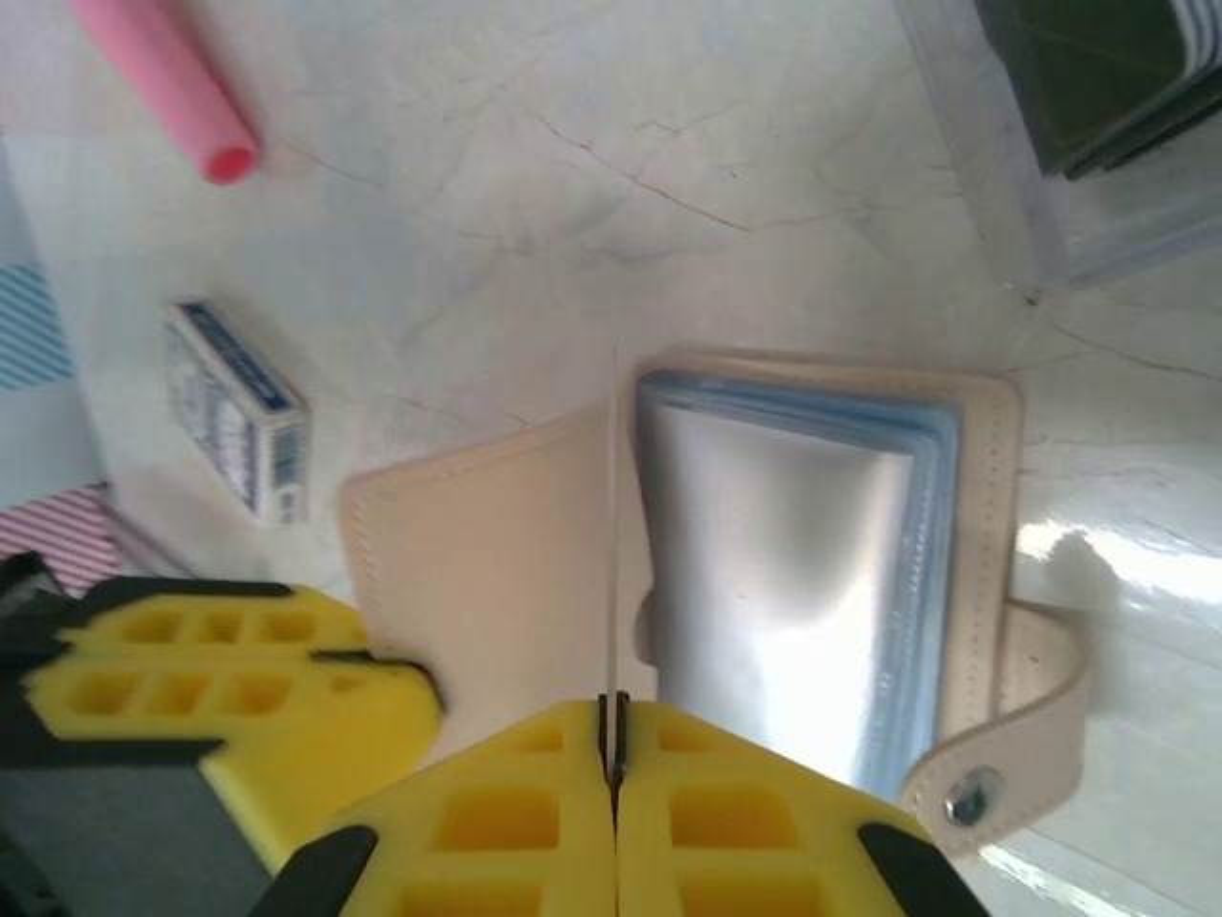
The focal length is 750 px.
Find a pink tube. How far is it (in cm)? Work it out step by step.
Pixel: (163, 86)
Endpoints: (141, 101), (198, 55)
Size in the image = √((198 − 141)² + (101 − 55)²) = 73 px
Real size ≈ 2.5 cm
Depth = focal length × real size ÷ size in the image = 750 × 2.5 ÷ 73 = 25.7 cm
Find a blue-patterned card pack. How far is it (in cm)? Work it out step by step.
Pixel: (239, 409)
Endpoints: (165, 312), (305, 495)
Size in the image = √((305 − 165)² + (495 − 312)²) = 230 px
Real size ≈ 9.9 cm
Depth = focal length × real size ÷ size in the image = 750 × 9.9 ÷ 230 = 32.3 cm
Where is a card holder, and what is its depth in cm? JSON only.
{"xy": [984, 497], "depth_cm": 13.2}
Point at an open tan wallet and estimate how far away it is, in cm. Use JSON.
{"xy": [499, 575], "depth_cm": 13.5}
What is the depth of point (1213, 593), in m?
0.114
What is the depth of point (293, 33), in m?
0.228
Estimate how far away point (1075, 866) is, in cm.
14.2
